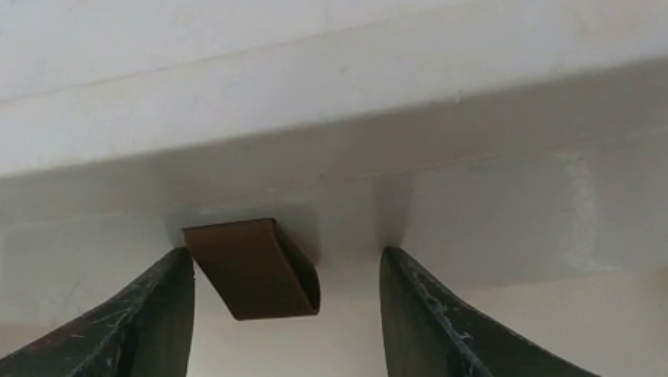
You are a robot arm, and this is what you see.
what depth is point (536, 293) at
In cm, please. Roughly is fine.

23 centimetres.

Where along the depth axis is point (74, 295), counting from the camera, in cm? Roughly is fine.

17 centimetres.

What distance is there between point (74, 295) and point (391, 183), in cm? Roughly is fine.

10 centimetres.

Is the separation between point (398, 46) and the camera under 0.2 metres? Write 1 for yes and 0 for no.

1

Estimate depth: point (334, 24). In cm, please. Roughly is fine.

12 centimetres.

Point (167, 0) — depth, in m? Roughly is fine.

0.13 metres.

